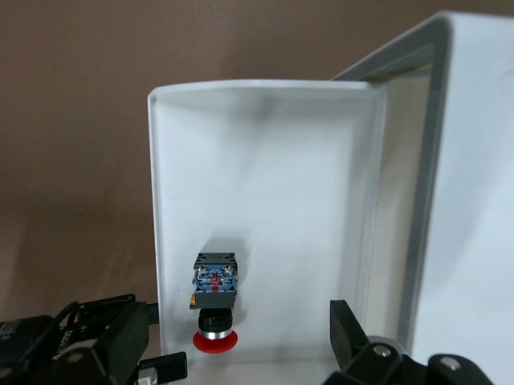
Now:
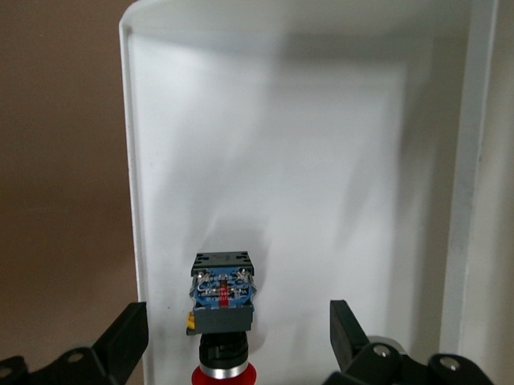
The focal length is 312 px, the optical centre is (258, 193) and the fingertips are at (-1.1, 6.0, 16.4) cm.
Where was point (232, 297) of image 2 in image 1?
[221, 284]
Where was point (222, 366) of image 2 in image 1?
[213, 330]
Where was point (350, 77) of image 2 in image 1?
[313, 130]
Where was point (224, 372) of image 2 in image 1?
[215, 335]
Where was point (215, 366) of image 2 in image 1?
[208, 330]
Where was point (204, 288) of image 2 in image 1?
[202, 278]
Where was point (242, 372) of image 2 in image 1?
[228, 335]
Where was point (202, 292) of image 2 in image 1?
[201, 280]
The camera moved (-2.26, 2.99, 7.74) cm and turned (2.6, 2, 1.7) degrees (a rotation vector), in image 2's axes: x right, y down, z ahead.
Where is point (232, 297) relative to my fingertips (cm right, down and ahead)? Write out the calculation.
Same point in image 1: (221, 284)
Lens distortion: small
With the camera's turn undone = (221, 284) rotated by (-2.6, -2, -1.7) degrees = (212, 301)
Shift in x = 212 - 232 = -20 px
Pixels from centre = 212 - 258 = -46 px
Depth = (focal length × move right - pixels from centre × move ahead) / shift = (312 × (-2.26) - (-46) × 7.74) / (-20) = (-705.12 - (-356.04)) / (-20) = -349.08 / (-20) = 17.5 cm
Right of the camera = (x - centre x) × depth / focal length = (232 - 258) × 17.5 / 312 = -1.5 cm
Down from the camera = (y - centre y) × depth / focal length = (297 - 193) × 17.5 / 312 = 5.8 cm
From the fingertips = (right, down, depth) - fingertips = (-1.5, 5.8, 17.5) - (-1.1, 6.0, 16.4) = (-0.4, -0.2, 1.1) cm
Between the fingers? maybe
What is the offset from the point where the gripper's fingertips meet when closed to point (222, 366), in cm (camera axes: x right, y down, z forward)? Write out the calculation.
Same point in image 1: (213, 330)
Lens distortion: small
With the camera's turn undone = (213, 330) rotated by (-2.6, -2, -1.7) degrees = (205, 350)
Shift in x = 205 - 222 = -17 px
Pixels from centre = 205 - 258 = -53 px
Depth = (focal length × move right - pixels from centre × move ahead) / shift = (312 × (-2.26) - (-53) × 7.74) / (-17) = (-705.12 - (-410.22)) / (-17) = -294.9 / (-17) = 17.3 cm
Right of the camera = (x - centre x) × depth / focal length = (222 - 258) × 17.3 / 312 = -2.0 cm
Down from the camera = (y - centre y) × depth / focal length = (366 - 193) × 17.3 / 312 = 9.6 cm
From the fingertips = (right, down, depth) - fingertips = (-2.0, 9.6, 17.3) - (-1.1, 6.0, 16.4) = (-0.9, 3.6, 0.9) cm
Between the fingers? no
